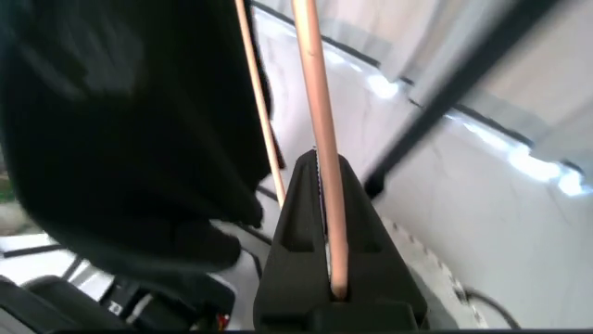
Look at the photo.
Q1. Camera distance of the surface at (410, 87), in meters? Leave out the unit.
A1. 1.213

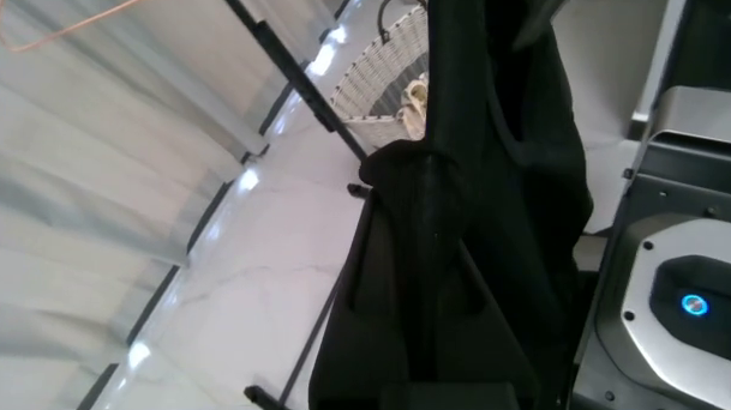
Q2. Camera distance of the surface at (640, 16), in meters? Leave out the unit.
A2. 1.226

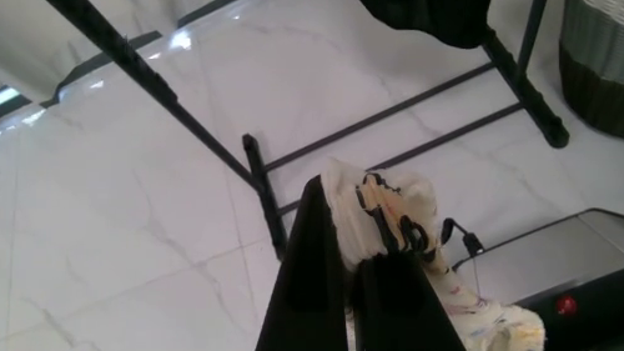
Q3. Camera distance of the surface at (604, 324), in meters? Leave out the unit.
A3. 0.583

